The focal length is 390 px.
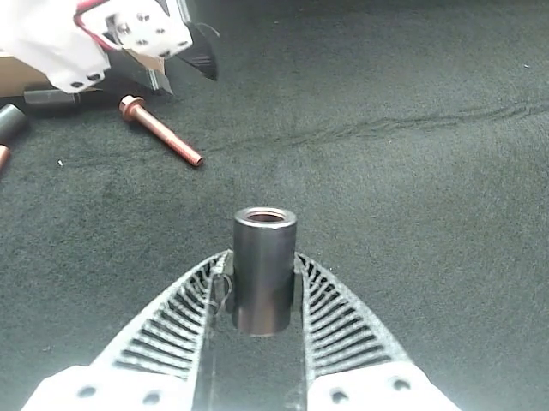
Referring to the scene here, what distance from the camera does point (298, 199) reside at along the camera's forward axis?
0.29 meters

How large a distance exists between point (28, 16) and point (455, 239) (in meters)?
0.28

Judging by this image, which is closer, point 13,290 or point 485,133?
point 13,290

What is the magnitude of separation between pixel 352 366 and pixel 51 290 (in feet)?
0.74

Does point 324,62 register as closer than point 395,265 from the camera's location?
No

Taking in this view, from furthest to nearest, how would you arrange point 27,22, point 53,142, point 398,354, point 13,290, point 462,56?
point 462,56 → point 53,142 → point 13,290 → point 27,22 → point 398,354

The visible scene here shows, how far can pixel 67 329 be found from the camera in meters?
0.23

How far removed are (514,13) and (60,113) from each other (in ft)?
1.51

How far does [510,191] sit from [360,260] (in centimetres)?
13.8

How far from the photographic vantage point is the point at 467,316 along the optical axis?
9.96 inches

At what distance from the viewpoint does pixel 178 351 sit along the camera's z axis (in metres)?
0.09

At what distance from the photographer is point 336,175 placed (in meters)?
0.30

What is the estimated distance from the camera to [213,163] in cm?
29.9

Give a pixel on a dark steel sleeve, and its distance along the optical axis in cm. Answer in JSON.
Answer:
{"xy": [267, 270], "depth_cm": 11.3}

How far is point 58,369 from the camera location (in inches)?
8.78

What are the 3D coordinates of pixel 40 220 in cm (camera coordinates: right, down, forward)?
(-15.9, 1.3, 26.9)

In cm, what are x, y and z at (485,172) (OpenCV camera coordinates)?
(16.8, -2.3, 31.1)

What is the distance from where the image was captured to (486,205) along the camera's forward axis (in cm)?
29.6
